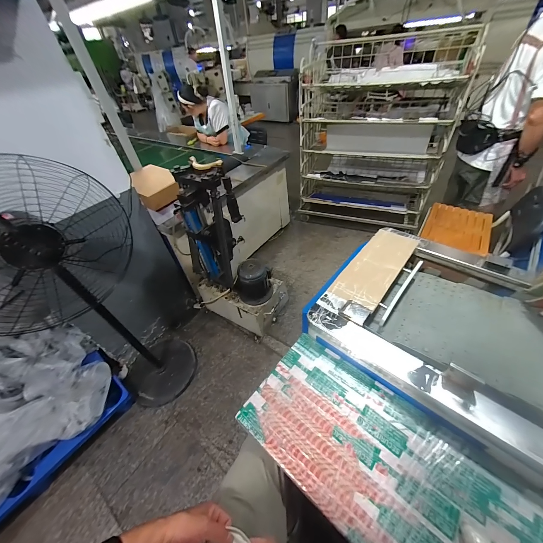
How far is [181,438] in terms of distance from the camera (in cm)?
125.3

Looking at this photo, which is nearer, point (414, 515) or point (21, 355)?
point (414, 515)

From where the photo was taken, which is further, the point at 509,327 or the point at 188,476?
the point at 188,476

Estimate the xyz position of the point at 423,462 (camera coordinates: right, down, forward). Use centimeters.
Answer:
(34.2, 43.0, 53.2)

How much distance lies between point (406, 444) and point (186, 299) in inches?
60.91

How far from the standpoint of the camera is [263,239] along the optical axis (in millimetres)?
2153

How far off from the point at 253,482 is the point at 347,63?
235.7 centimetres

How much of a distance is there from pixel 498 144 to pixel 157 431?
233.5 centimetres

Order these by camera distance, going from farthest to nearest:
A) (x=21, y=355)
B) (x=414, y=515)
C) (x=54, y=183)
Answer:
(x=21, y=355) → (x=54, y=183) → (x=414, y=515)

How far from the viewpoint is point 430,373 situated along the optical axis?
1.920 feet

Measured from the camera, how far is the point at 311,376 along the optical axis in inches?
27.14

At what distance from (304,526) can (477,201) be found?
6.072 feet

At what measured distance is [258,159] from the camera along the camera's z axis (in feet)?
6.088

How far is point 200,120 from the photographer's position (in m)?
2.064

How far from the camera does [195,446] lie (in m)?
1.229

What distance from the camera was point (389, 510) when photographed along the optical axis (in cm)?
48.6

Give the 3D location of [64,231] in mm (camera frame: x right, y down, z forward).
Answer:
(-731, -142, 833)

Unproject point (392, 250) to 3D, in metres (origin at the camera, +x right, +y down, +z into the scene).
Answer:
(0.463, -0.082, 0.905)

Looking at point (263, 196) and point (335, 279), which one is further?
point (263, 196)

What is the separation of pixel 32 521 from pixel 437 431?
1.763m

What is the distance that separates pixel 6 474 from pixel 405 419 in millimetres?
1612

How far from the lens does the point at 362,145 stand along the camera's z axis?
6.612 ft

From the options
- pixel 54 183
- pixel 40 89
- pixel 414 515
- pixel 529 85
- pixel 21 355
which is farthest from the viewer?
pixel 21 355
